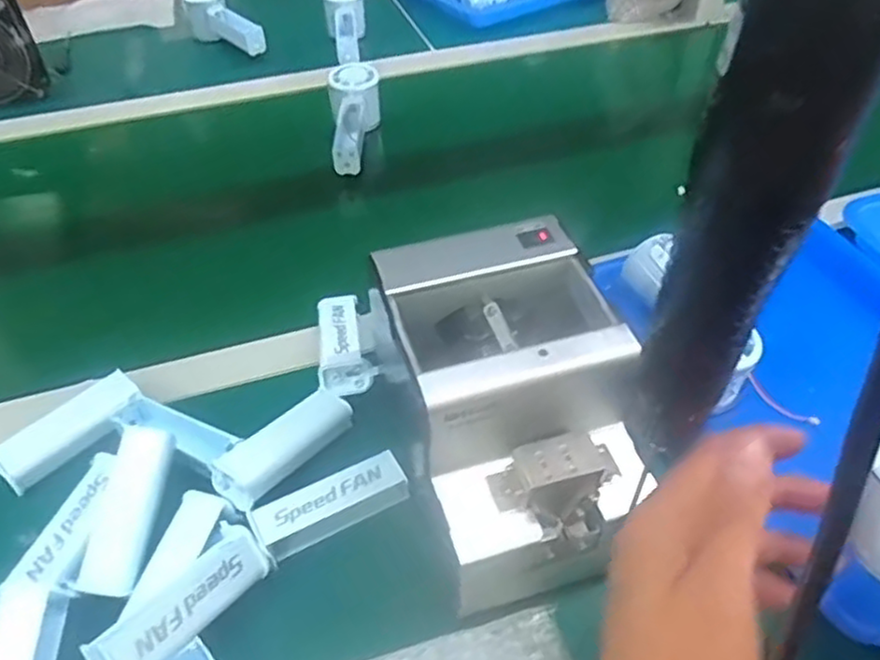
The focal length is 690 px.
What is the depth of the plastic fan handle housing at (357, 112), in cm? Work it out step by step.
Edge pixels: (353, 62), (356, 176)
True size: about 12.6 cm
Size in the image = sqrt((356 - 353)^2 + (176 - 62)^2) = 114 px
Distance = focal length * true size / size in the image = 690 * 12.6 / 114 = 76.3 cm
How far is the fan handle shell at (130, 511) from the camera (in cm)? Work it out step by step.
Edge pixels: (151, 427), (100, 596)
True size: about 11.0 cm
Size in the image = sqrt((151 - 100)^2 + (596 - 427)^2) = 177 px
Distance = focal length * true size / size in the image = 690 * 11.0 / 177 = 42.9 cm
